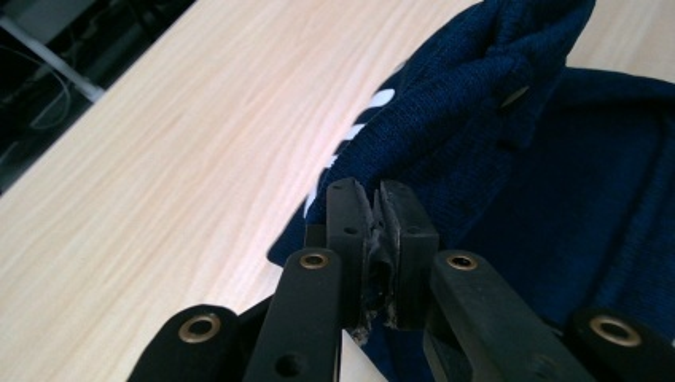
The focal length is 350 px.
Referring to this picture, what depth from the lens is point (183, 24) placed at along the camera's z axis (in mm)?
382

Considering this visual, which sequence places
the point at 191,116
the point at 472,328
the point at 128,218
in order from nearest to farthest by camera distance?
the point at 472,328 → the point at 128,218 → the point at 191,116

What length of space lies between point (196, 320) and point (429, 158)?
0.097 m

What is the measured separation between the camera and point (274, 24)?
13.43 inches

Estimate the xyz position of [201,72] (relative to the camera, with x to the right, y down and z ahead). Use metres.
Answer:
(-0.133, -0.116, 0.336)

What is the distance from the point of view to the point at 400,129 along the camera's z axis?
0.373 ft

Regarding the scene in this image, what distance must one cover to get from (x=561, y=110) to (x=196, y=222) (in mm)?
258

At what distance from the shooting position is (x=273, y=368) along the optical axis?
0.048 meters

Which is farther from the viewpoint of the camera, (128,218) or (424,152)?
(128,218)

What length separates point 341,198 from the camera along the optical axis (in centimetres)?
9.8

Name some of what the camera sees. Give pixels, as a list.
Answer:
- knit [511, 159]

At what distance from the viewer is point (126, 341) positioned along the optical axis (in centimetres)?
22.9

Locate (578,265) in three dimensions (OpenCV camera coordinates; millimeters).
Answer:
(120, 37, 170)

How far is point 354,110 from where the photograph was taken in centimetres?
26.8

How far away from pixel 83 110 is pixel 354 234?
1.758 metres

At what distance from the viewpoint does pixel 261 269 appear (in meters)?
0.228

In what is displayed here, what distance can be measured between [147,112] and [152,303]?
0.613 ft

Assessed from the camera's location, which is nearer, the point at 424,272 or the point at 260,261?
the point at 424,272
